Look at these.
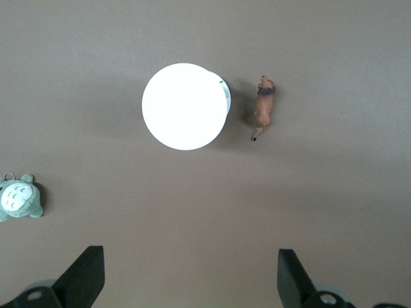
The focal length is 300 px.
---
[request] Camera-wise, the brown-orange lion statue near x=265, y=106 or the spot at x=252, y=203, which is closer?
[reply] the brown-orange lion statue near x=265, y=106
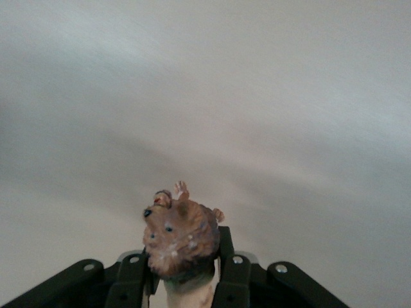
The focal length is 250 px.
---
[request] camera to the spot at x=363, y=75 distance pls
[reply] 20.8 cm
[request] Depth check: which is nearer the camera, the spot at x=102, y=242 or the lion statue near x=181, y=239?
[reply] the lion statue near x=181, y=239
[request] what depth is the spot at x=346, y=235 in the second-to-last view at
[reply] 65.7 cm
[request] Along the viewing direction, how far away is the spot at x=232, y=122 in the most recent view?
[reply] 22.7 cm
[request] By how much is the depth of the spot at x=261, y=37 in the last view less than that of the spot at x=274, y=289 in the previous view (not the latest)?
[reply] 48.3 cm
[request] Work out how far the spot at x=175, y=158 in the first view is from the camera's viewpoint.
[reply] 64.4 cm
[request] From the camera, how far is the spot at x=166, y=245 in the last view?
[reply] 10.4 cm
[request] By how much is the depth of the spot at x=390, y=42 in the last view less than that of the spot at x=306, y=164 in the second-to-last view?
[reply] 43.3 cm
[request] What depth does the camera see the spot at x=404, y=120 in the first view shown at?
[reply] 60.5 cm
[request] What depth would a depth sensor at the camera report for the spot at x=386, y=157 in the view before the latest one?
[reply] 62.0 cm
